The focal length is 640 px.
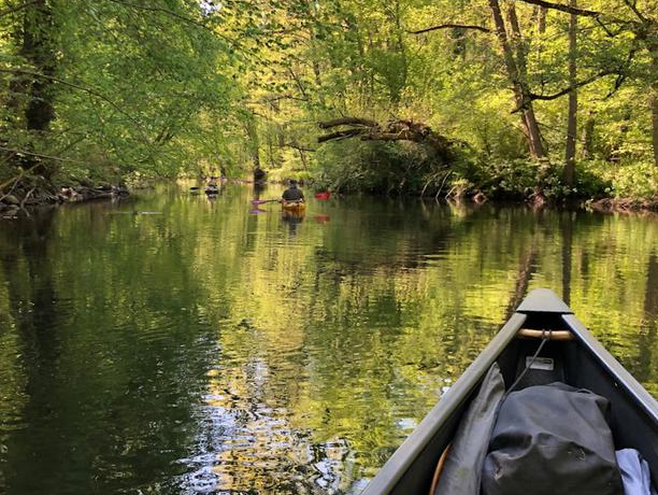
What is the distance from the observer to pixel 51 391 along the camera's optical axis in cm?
480

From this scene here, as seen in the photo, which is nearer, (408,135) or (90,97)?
(90,97)

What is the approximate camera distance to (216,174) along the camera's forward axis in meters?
49.8

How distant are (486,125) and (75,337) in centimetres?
2280

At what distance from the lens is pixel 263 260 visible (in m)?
11.3

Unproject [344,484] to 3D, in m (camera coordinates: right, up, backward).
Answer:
(0.08, -1.30, -3.49)

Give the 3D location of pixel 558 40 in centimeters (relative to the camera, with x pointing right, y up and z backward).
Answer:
(684, 618, -1943)

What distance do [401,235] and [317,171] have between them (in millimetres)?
19688

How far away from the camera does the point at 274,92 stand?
8.63m

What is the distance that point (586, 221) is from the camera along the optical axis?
62.5 feet

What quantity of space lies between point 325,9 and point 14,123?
7.18m

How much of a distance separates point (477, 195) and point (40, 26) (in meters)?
20.5

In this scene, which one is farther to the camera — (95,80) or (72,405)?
(95,80)

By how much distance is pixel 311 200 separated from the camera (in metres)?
30.4

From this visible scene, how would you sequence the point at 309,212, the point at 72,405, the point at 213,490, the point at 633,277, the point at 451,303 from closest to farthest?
the point at 213,490, the point at 72,405, the point at 451,303, the point at 633,277, the point at 309,212

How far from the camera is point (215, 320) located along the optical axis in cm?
702

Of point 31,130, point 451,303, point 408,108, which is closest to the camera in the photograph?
point 451,303

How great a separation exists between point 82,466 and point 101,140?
768 cm

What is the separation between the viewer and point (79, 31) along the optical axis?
28.2 ft

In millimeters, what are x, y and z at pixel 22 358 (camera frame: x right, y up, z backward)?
(-2691, -976, -5519)

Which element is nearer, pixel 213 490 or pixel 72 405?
pixel 213 490

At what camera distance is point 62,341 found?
6063 mm

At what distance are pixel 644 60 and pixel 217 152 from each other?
10557mm
